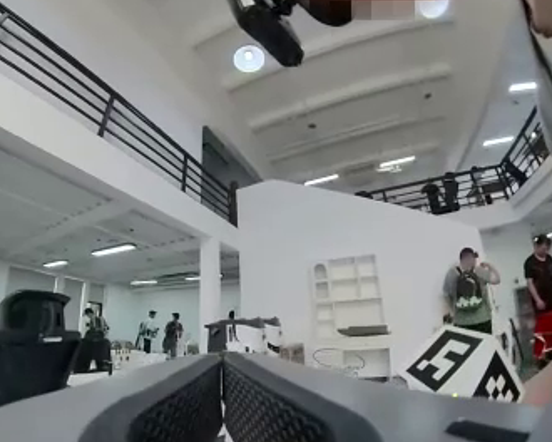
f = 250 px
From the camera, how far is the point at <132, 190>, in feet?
7.7ft
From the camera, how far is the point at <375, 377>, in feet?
9.6ft
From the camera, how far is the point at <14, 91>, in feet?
3.8ft
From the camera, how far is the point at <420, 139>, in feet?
20.7ft
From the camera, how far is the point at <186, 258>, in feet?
16.9ft
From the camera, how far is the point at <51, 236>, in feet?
10.3ft
